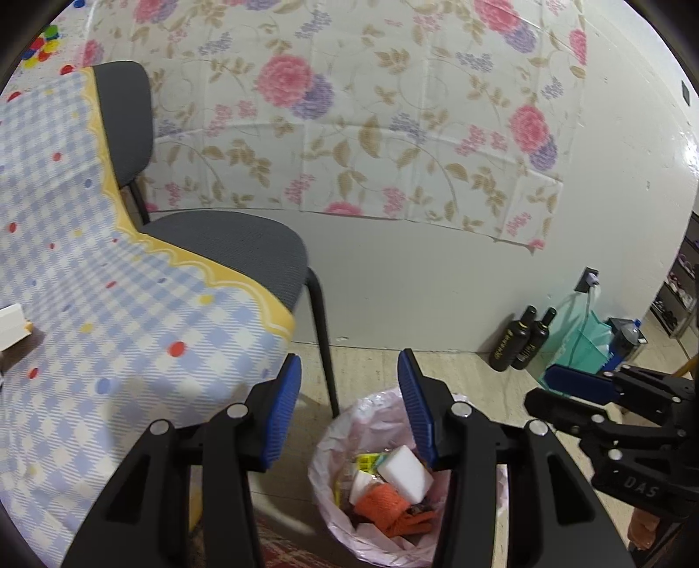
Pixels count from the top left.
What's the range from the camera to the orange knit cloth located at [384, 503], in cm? Roughly 33.5 cm from the viewpoint.
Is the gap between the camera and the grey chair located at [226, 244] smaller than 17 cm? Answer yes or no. No.
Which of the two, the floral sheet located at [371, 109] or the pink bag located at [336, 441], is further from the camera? The floral sheet is further.
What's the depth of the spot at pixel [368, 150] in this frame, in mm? About 463 mm from the camera.
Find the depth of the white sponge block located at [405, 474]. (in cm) It's about 38.3 cm away.
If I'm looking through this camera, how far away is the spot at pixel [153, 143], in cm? Its depth is about 34.3 cm.
